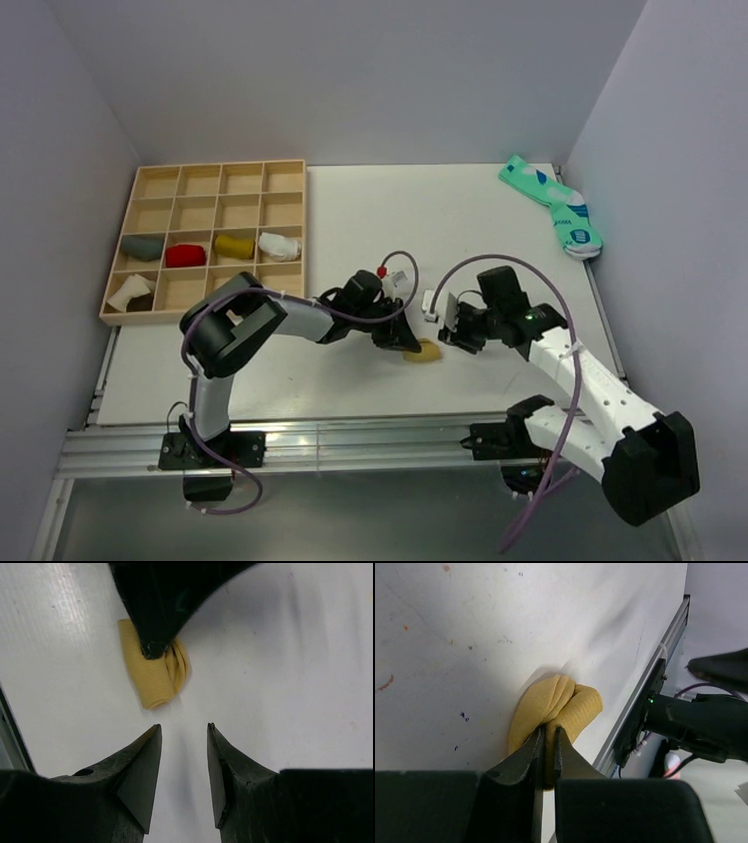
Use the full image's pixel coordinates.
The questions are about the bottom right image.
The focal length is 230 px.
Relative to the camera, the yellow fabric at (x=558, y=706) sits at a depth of 144 millimeters.
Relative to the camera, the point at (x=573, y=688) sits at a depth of 157 millimeters.
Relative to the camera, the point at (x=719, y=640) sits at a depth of 522 millimeters.
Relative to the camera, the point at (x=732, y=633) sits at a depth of 496 millimeters.
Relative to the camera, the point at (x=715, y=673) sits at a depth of 120 millimeters.
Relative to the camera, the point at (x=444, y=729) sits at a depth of 104 millimeters.
